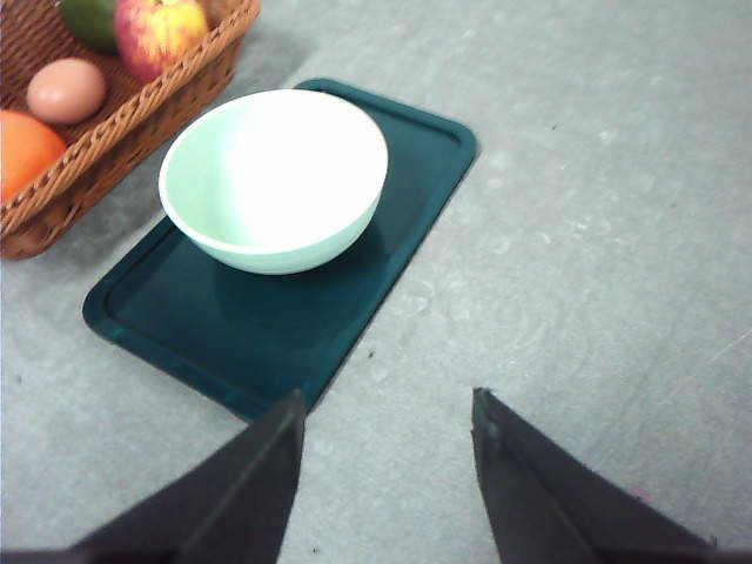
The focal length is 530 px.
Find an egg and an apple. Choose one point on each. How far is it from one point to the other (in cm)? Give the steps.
Egg: pixel (66, 93), depth ≈ 38.8 cm
Apple: pixel (155, 29), depth ≈ 38.1 cm
Difference in the image plane ≈ 8.1 cm
Depth difference = 38.8 - 38.1 = 0.7 cm
Straight-line distance = sqrt(difference in the image plane^2 + depth difference^2) = sqrt(8.1^2 + 0.7^2) = 8.1 cm
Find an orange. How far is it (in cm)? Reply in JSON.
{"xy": [32, 147], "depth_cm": 33.2}
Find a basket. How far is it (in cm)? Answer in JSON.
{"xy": [139, 116], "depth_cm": 35.1}
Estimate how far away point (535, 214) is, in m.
0.37
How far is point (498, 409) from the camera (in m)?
0.11
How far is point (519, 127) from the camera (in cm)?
42.1
